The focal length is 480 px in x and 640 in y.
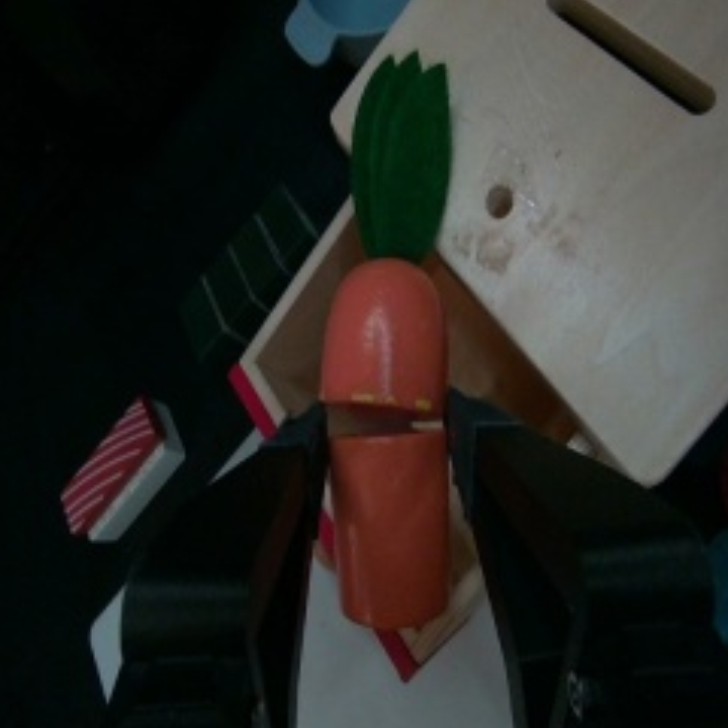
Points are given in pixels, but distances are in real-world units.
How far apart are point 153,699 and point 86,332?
36.8 cm

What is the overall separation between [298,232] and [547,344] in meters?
0.173

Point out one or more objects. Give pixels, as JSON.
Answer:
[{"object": "carrot", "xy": [386, 404]}]

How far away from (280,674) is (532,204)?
0.122 metres

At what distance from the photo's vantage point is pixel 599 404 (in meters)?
0.133

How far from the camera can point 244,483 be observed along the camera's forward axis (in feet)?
0.316

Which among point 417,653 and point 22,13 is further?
point 22,13

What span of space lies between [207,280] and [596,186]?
0.737 feet

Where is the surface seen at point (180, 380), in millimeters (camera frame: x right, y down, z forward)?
(-127, 9, 329)

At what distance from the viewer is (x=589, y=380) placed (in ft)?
0.441

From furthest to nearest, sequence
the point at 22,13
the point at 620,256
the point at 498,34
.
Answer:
the point at 22,13 > the point at 498,34 > the point at 620,256

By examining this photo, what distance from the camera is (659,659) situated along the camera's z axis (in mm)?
69

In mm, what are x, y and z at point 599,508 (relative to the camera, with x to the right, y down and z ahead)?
(40, 18, 81)

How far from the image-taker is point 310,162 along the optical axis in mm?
328

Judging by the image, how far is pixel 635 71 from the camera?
153 mm

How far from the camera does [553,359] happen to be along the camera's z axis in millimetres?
139

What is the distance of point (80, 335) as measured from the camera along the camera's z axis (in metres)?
0.379

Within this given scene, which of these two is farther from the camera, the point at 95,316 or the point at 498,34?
the point at 95,316
